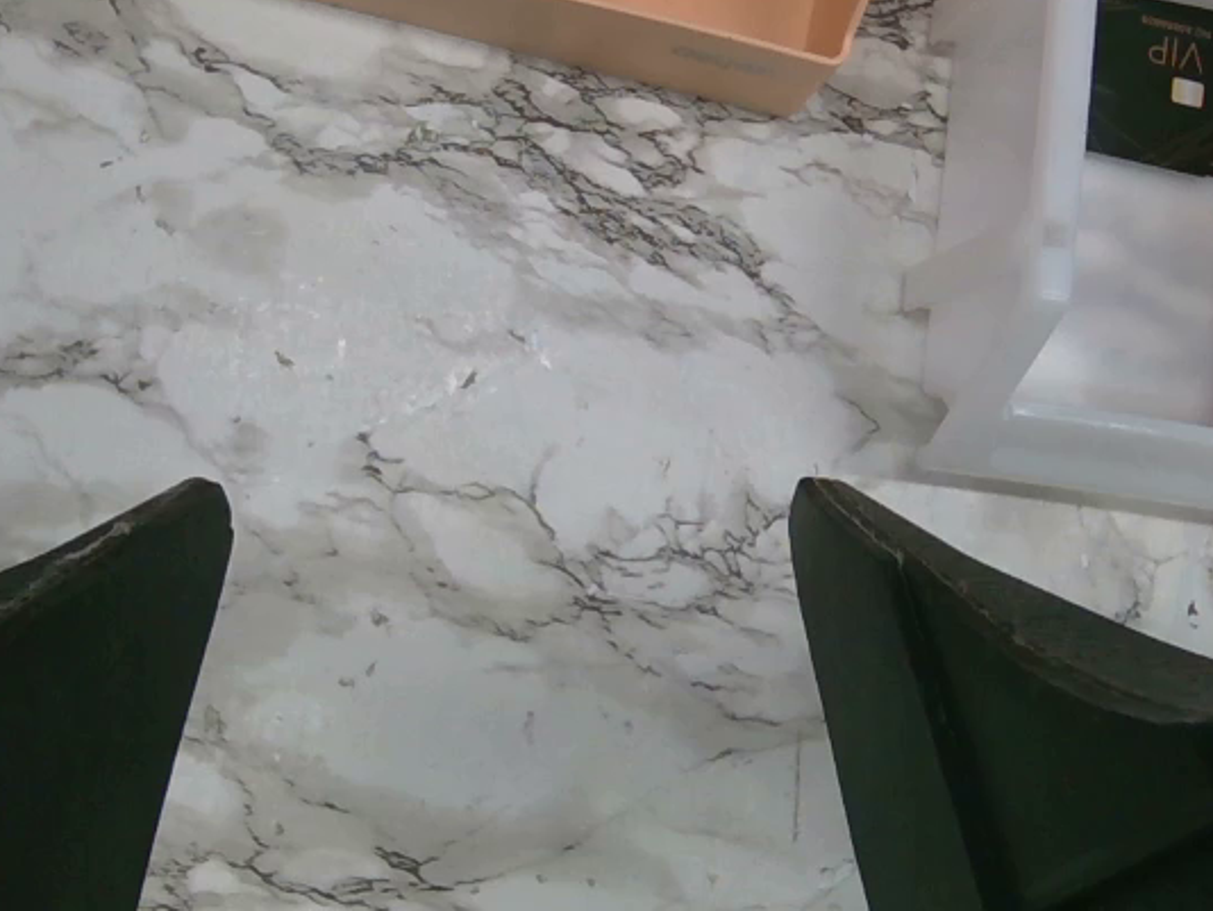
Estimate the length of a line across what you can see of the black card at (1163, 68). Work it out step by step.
Real size: about 5.6 cm
Opposite edges: (1155, 166), (1169, 3)
Size in pixels = sqrt((1169 - 1155)^2 + (166 - 3)^2) = 164 px
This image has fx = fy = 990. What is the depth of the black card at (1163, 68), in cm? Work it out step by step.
Distance from the camera = focal length * real size / size in pixels = 990 * 5.6 / 164 = 33.8 cm
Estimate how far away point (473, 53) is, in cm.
30.8
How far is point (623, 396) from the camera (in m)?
0.30
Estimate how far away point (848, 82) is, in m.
0.32
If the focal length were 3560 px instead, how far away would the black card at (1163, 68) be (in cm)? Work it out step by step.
Distance from the camera = focal length * real size / size in pixels = 3560 * 5.6 / 164 = 121.6 cm
